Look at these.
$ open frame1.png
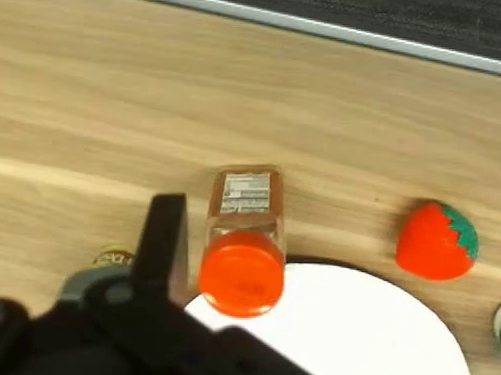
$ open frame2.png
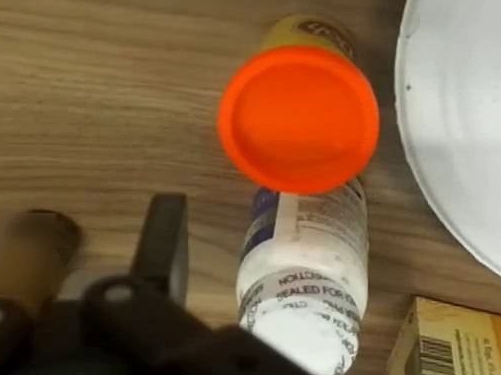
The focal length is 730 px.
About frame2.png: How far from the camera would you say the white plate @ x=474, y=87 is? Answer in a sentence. The camera is 26.9 centimeters from the white plate @ x=474, y=87.
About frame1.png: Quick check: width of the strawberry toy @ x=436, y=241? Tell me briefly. Close to 4.8 centimeters.
